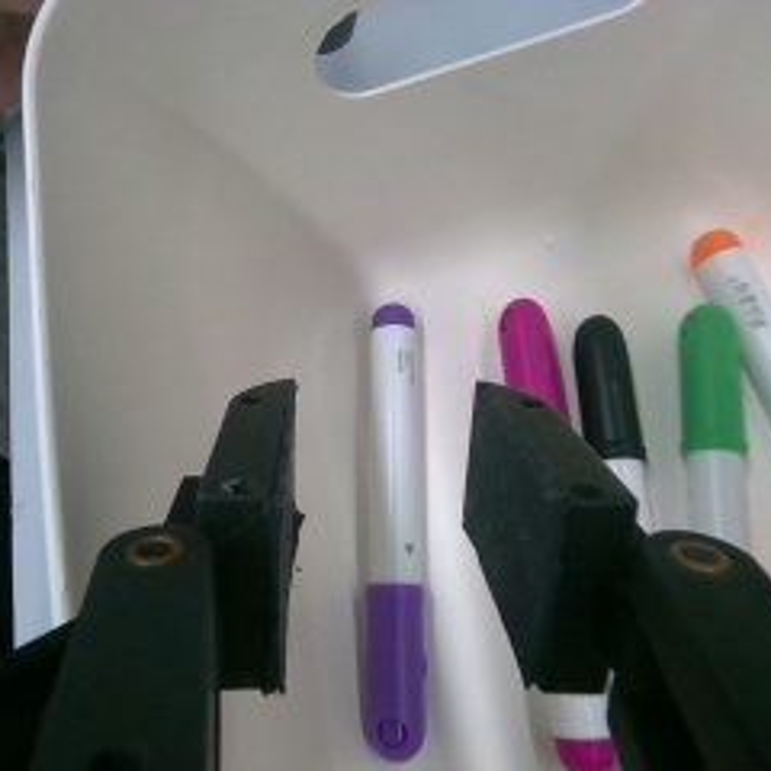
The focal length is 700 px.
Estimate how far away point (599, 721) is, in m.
0.17
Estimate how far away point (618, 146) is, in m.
0.20
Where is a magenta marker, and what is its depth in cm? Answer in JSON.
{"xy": [531, 358], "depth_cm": 20.8}
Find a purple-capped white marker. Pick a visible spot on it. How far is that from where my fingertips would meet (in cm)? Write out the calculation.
Where the fingertips would meet: pixel (369, 439), depth ≈ 11.2 cm
Purple-capped white marker: pixel (396, 531), depth ≈ 20.1 cm
Forward = object depth − fingertip depth = 20.1 − 11.2 = 8.9 cm
Right of the fingertips ≈ 1.5 cm
Down from the fingertips ≈ 3.3 cm
Straight-line distance = √(forward² + right² + down²) = √(8.9² + 1.5² + 3.3²) = 9.6 cm
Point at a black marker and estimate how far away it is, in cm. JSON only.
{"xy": [602, 383], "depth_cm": 20.1}
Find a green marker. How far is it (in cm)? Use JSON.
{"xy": [708, 399], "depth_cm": 19.3}
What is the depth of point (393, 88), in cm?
16.9
